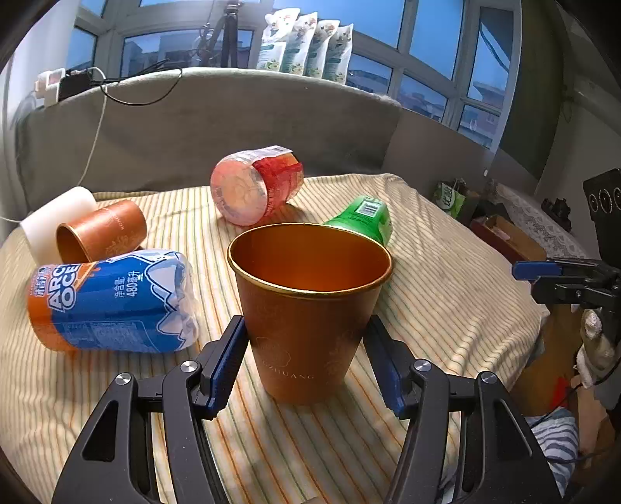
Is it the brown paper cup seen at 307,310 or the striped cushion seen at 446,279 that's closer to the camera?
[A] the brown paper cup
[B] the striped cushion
A
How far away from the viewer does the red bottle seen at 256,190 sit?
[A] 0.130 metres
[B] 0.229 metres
B
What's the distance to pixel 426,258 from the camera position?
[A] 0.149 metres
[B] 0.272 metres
B
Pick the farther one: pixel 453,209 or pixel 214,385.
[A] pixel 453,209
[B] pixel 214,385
A
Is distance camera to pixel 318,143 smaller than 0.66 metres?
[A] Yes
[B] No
A
